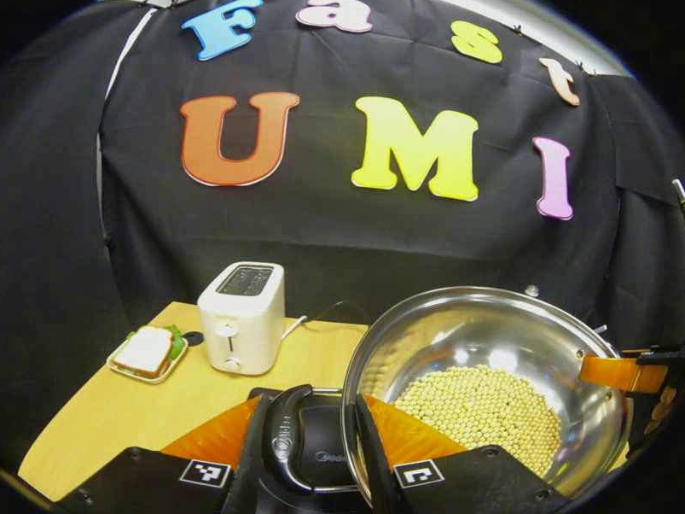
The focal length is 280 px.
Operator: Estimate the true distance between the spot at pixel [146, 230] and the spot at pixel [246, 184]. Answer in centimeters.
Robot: approx. 33 centimeters
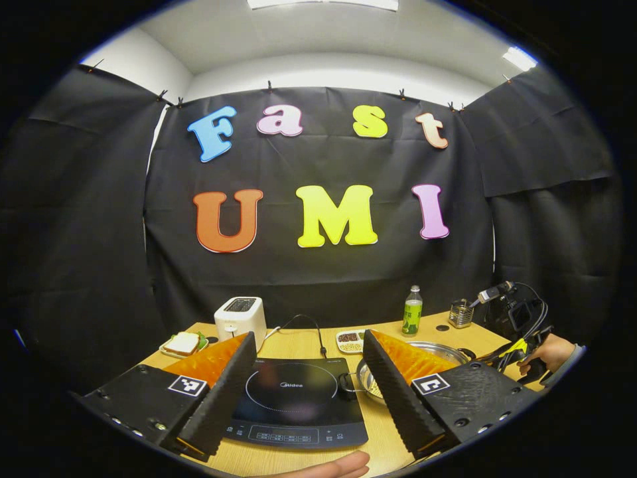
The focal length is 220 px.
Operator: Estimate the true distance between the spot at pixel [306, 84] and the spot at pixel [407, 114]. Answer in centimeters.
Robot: approx. 63 centimeters
